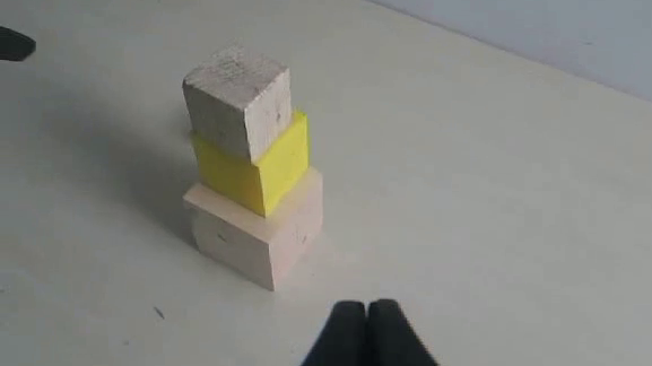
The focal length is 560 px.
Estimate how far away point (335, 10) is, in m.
0.74
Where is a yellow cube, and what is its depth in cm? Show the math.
Location: (257, 186)
Edge pixels: (202, 180), (308, 157)
Size in pixels = √((308 - 202)² + (180 - 157)²) = 108 px
Real size ≈ 8.4 cm
Depth = focal length × real size / size in pixels = 560 × 8.4 / 108 = 43.6 cm
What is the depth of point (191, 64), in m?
0.67
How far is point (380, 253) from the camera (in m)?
0.51
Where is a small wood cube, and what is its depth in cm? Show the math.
Location: (237, 95)
Edge pixels: (186, 74), (287, 125)
Size in pixels = √((287 - 186)² + (125 - 74)²) = 113 px
Real size ≈ 7.5 cm
Depth = focal length × real size / size in pixels = 560 × 7.5 / 113 = 37.2 cm
